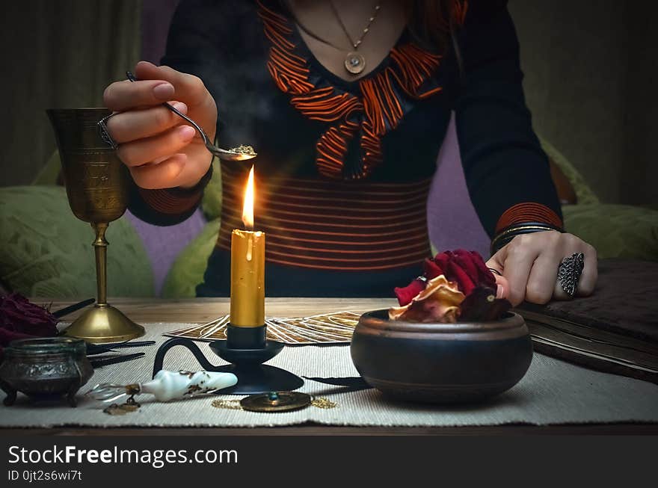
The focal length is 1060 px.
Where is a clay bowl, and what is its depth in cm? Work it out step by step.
Pixel: (440, 358)
Opposite edges: (352, 355), (532, 358)
Size in the image = √((532 - 352)² + (358 - 355)²) = 180 px
True size ≈ 12.0 cm
Distance = focal length × true size / size in the image = 1060 × 12.0 / 180 = 70.7 cm
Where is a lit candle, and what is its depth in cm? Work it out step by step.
Pixel: (248, 267)
Opposite edges: (247, 326), (251, 167)
Size in the image = √((251 - 247)² + (326 - 167)²) = 159 px
True size ≈ 11.0 cm
Distance = focal length × true size / size in the image = 1060 × 11.0 / 159 = 73.3 cm
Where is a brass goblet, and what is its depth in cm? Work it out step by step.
Pixel: (96, 209)
Opposite edges: (82, 108), (109, 341)
Size in the image = √((109 - 82)² + (341 - 108)²) = 235 px
True size ≈ 21.2 cm
Distance = focal length × true size / size in the image = 1060 × 21.2 / 235 = 95.6 cm
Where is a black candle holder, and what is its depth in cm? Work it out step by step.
Pixel: (240, 360)
Opposite edges: (164, 344), (303, 380)
Size in the image = √((303 - 164)² + (380 - 344)²) = 144 px
True size ≈ 10.3 cm
Distance = focal length × true size / size in the image = 1060 × 10.3 / 144 = 75.8 cm
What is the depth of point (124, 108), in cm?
86.7
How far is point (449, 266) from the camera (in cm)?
73.9
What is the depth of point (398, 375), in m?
0.709
